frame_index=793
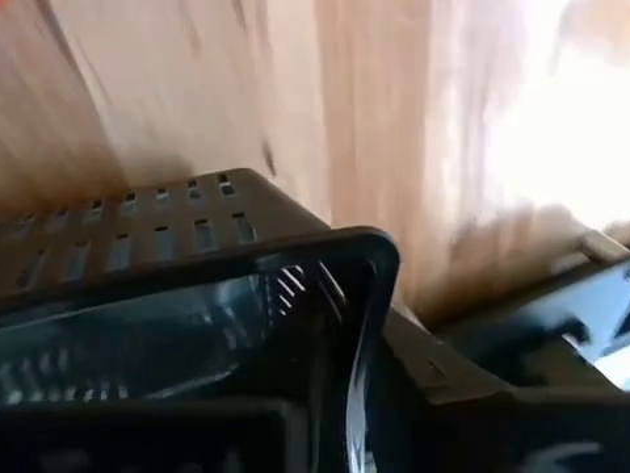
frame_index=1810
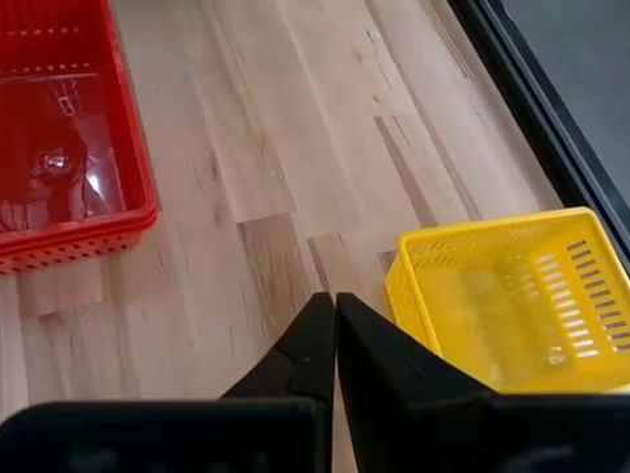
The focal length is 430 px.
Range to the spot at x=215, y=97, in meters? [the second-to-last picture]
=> 0.135 metres
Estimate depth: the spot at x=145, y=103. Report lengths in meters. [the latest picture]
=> 0.301 metres
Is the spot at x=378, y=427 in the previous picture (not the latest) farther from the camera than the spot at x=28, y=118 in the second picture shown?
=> nope
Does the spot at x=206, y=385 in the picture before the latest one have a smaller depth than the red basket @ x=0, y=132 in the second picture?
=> yep
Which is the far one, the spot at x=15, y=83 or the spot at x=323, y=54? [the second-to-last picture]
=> the spot at x=323, y=54
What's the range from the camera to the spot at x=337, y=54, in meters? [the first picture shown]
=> 0.140 metres
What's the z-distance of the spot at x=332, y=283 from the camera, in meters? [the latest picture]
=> 0.288 metres
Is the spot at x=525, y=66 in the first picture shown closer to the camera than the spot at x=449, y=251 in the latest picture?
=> yep
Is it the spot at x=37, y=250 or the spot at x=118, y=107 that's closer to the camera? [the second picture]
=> the spot at x=37, y=250
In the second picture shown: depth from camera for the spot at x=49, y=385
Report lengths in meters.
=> 0.220 metres
